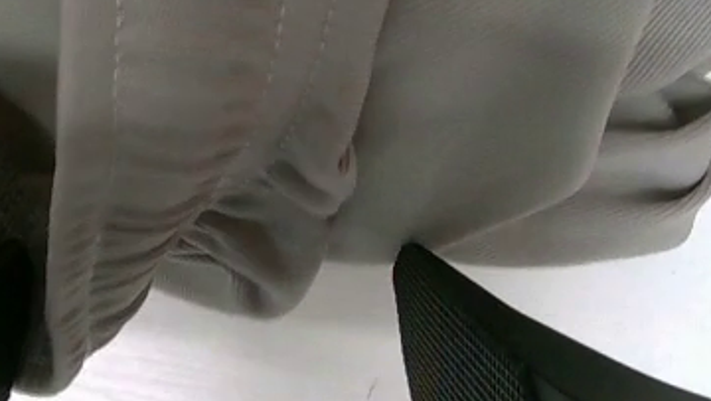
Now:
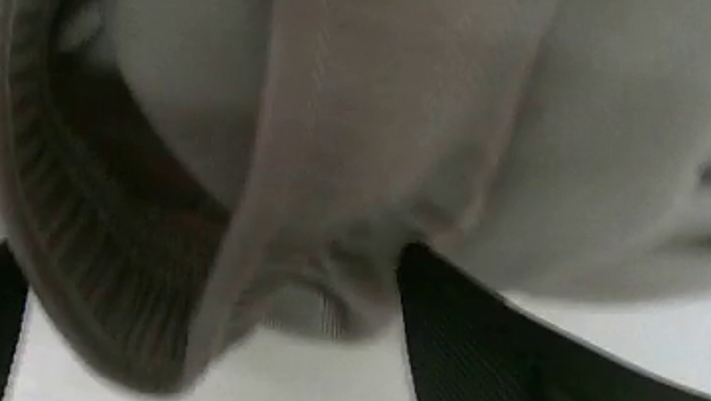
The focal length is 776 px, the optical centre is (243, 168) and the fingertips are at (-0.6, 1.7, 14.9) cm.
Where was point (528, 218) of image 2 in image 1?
[417, 175]
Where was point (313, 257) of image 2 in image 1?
[178, 226]
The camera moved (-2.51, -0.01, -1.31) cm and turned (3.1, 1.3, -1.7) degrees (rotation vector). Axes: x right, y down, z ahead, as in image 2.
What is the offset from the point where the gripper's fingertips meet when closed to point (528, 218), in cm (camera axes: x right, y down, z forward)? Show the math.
Same point in image 1: (417, 175)
Lens distortion: small
Without the rotation = (417, 175) rotated by (-3.1, -1.3, 1.7) degrees = (398, 222)
Disparity in x = 398 - 528 = -130 px
Pixels from centre = 398 - 243 = 155 px
Depth = (focal length · move right - pixels from centre · move ahead) / disparity = (776 · (-2.51) - 155 · (-1.31)) / (-130) = (-1947.76 - (-203.05)) / (-130) = -1744.71 / (-130) = 13.4 cm
Right of the camera = (x - centre x) · depth / focal length = (528 - 243) · 13.4 / 776 = 4.9 cm
Down from the camera = (y - centre y) · depth / focal length = (218 - 168) · 13.4 / 776 = 0.9 cm
From the fingertips = (right, down, depth) - fingertips = (4.9, 0.9, 13.4) - (-0.6, 1.7, 14.9) = (5.5, -0.8, -1.5) cm
Would the fingertips close on that exact spot? no
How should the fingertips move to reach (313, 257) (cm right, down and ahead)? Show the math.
Same point in image 1: (178, 226)
Lens distortion: small
Without the rotation = (178, 226) rotated by (-3.1, -1.3, 1.7) degrees = (157, 266)
Disparity in x = 157 - 313 = -156 px
Pixels from centre = 157 - 243 = -86 px
Depth = (focal length · move right - pixels from centre · move ahead) / disparity = (776 · (-2.51) - (-86) · (-1.31)) / (-156) = (-1947.76 - 112.66) / (-156) = -2060.42 / (-156) = 13.2 cm
Right of the camera = (x - centre x) · depth / focal length = (313 - 243) · 13.2 / 776 = 1.2 cm
Down from the camera = (y - centre y) · depth / focal length = (257 - 168) · 13.2 / 776 = 1.5 cm
From the fingertips = (right, down, depth) - fingertips = (1.2, 1.5, 13.2) - (-0.6, 1.7, 14.9) = (1.8, -0.2, -1.7) cm
Would the fingertips close on that exact spot? maybe
